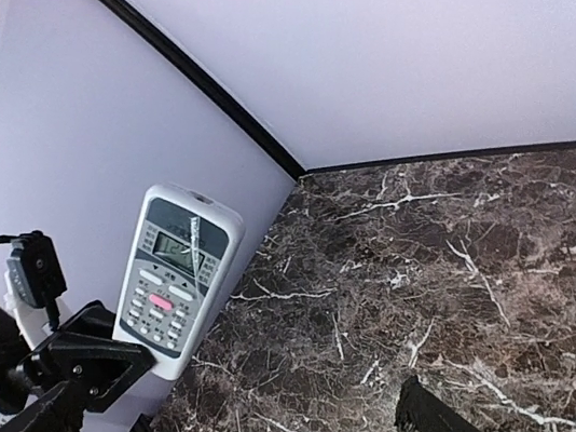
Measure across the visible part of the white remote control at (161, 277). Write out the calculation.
True size ≈ 5.3 cm
Endpoints: (127, 263), (214, 300)
Size in the image = √((214 - 127)² + (300 - 263)²) = 95 px
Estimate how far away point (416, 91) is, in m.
0.53
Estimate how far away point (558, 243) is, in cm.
33.7
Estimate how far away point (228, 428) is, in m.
0.56
